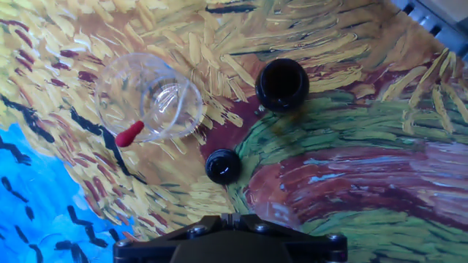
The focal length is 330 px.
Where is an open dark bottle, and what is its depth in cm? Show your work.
Position in the image: (282, 83)
Edge pixels: (282, 58), (282, 112)
Span in the image = 112 - 58 = 54 px
Physical span ≈ 5.2 cm
Distance = focal length × physical span / span in the image = 330 × 5.2 / 54 = 31.8 cm
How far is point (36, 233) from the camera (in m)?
0.435
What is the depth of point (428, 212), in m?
0.386
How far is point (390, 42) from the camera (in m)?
0.391
